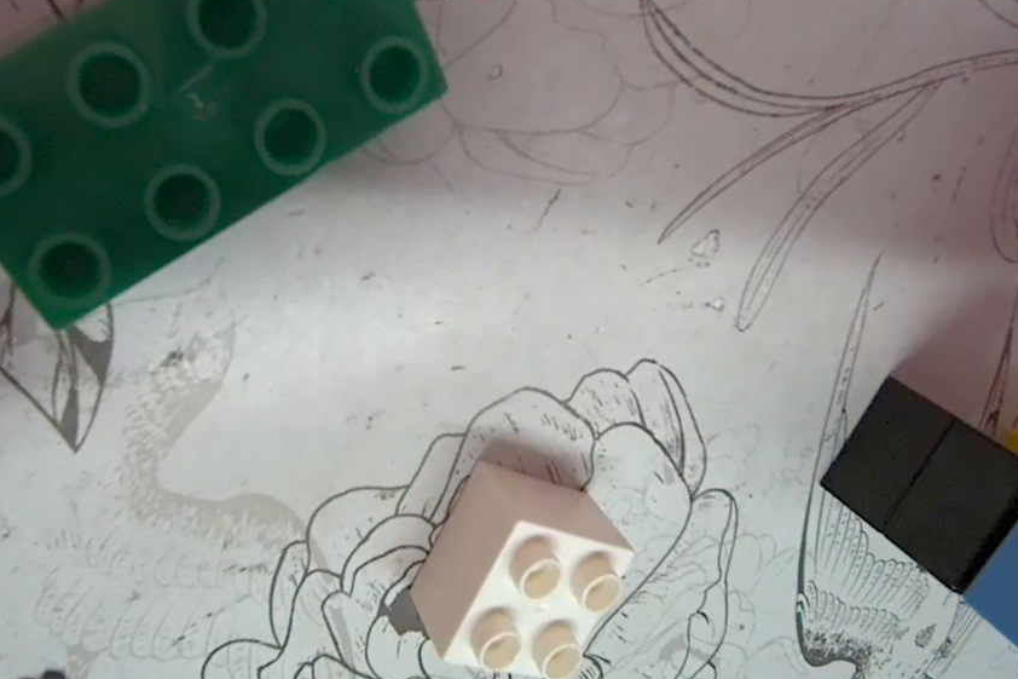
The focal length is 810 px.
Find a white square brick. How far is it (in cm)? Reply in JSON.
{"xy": [519, 585], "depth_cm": 15.2}
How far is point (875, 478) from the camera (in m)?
0.202
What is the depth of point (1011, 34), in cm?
18.0
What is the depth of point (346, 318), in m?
0.146
